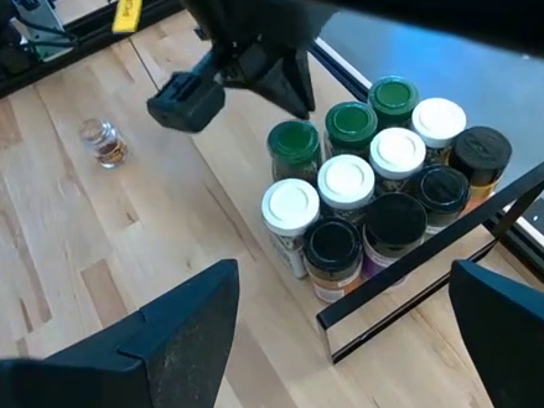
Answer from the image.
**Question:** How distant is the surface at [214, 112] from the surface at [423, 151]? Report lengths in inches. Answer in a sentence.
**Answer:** Taking depth into account, the surface at [423, 151] and the surface at [214, 112] are 6.5 inches apart.

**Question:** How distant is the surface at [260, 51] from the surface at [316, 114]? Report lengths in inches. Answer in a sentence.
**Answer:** Taking depth into account, the surface at [316, 114] and the surface at [260, 51] are 8.8 inches apart.

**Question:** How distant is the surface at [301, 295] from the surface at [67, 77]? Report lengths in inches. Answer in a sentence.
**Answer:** Taking depth into account, the surface at [67, 77] and the surface at [301, 295] are 21.2 inches apart.

